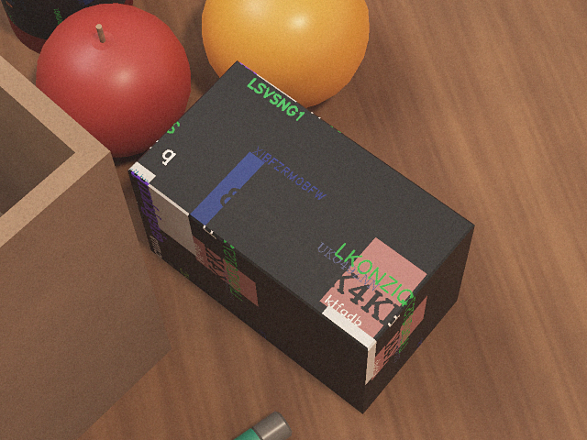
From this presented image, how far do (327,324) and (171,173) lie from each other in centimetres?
8.6

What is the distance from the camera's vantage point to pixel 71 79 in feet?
1.741

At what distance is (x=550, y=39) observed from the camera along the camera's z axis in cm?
60.3

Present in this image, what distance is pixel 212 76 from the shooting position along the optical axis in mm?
598

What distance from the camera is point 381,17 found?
0.611 m

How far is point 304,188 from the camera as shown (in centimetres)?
48.5

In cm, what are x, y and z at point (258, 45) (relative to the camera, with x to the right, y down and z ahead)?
(-1.5, -7.4, 53.5)

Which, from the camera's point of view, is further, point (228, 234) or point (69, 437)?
point (69, 437)

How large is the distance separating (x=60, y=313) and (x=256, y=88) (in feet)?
0.425

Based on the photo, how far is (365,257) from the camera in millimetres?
472

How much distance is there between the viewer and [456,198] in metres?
0.566

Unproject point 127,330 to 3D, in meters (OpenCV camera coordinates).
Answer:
(-0.064, 0.043, 0.487)

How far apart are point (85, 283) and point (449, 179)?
0.663 ft

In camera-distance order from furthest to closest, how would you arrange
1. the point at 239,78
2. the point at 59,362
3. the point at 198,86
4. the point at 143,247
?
the point at 198,86, the point at 143,247, the point at 239,78, the point at 59,362

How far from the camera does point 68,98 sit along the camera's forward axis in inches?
20.97

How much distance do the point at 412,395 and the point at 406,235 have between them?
0.276 feet

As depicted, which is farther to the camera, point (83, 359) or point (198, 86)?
point (198, 86)
